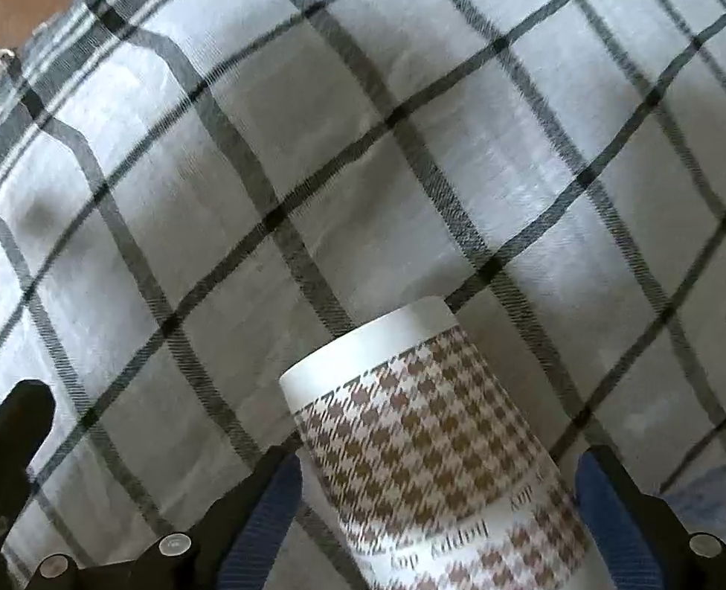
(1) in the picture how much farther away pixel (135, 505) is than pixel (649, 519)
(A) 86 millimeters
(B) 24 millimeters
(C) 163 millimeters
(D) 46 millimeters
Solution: (A) 86 millimeters
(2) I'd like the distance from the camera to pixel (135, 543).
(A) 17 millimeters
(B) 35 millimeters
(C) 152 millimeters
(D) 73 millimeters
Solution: (C) 152 millimeters
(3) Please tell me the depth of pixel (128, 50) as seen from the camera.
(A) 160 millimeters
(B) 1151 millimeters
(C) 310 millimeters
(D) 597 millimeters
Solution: (A) 160 millimeters
